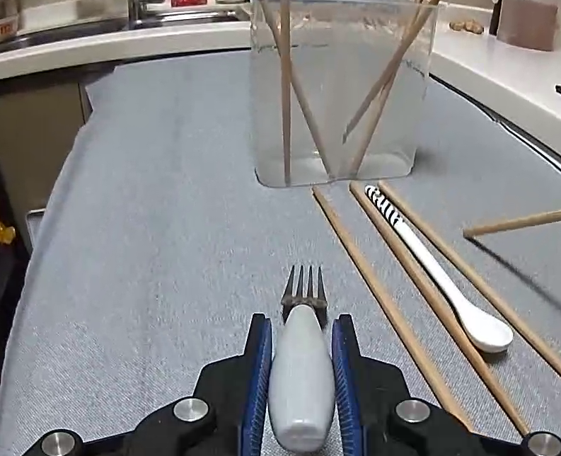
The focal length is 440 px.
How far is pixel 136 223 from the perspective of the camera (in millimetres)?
313

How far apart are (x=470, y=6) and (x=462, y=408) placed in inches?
39.64

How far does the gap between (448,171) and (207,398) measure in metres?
0.359

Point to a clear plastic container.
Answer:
[337,90]

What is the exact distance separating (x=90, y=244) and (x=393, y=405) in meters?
0.265

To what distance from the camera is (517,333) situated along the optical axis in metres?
0.222

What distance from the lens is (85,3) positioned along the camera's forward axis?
1.108 meters

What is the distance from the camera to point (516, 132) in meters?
0.457

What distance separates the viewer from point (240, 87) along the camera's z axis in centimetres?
57.9

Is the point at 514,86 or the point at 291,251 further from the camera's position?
the point at 514,86

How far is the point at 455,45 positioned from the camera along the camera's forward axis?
0.683 metres

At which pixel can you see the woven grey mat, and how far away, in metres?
(162, 253), 0.284 metres

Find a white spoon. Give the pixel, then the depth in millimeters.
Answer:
(483, 328), 213 millimeters

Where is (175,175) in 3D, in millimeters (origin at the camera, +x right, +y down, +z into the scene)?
(-93, -46, 375)

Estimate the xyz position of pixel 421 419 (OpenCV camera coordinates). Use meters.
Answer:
(0.026, 0.036, 0.073)

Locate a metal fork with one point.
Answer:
(300, 360)

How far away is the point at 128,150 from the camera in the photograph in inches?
16.55

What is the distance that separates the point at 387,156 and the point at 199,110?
0.814ft

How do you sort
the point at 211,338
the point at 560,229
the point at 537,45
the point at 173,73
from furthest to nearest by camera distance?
1. the point at 537,45
2. the point at 173,73
3. the point at 560,229
4. the point at 211,338

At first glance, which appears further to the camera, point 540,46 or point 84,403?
point 540,46

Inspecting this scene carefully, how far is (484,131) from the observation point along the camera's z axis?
0.465m
